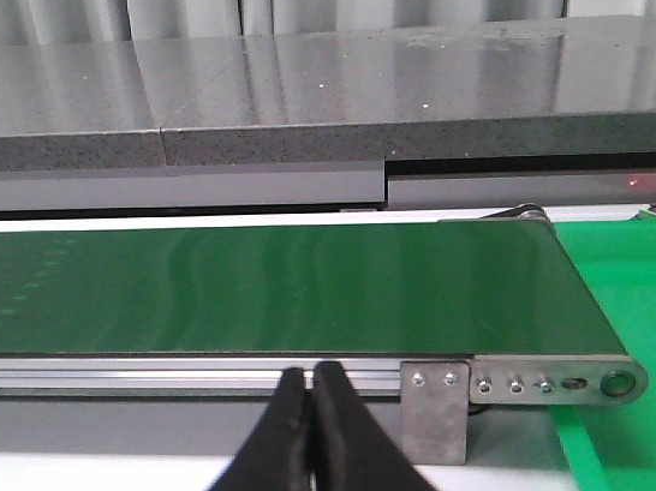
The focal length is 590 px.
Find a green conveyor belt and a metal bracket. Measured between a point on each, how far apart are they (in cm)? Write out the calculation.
Green conveyor belt: pixel (631, 462), depth ≈ 31.1 cm
Metal bracket: pixel (434, 387), depth ≈ 30.0 cm
Difference across the image ≈ 11.3 cm
Depth difference = 31.1 − 30.0 = 1.1 cm
Distance = √(difference across the image² + depth difference²) = √(11.3² + 1.1²) = 11.4 cm
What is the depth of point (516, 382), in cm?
29.1
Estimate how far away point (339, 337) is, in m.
0.316
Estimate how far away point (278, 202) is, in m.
0.624
